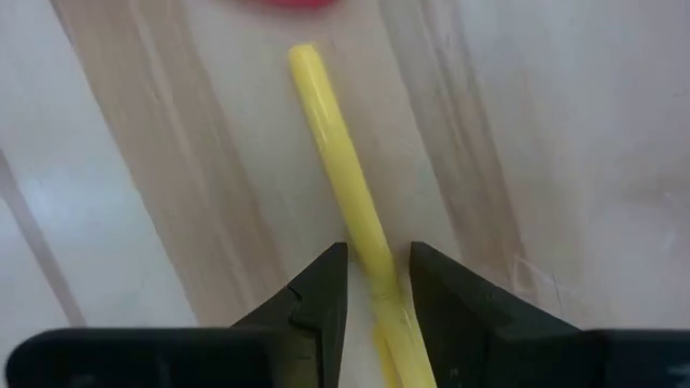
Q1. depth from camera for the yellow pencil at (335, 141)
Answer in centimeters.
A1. approximately 10.2cm

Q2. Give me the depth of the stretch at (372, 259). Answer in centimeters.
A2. approximately 10.7cm

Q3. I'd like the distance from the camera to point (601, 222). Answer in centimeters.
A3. approximately 10.6cm

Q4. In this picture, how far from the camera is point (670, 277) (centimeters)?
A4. approximately 10.8cm

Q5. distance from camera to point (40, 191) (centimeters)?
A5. approximately 11.3cm

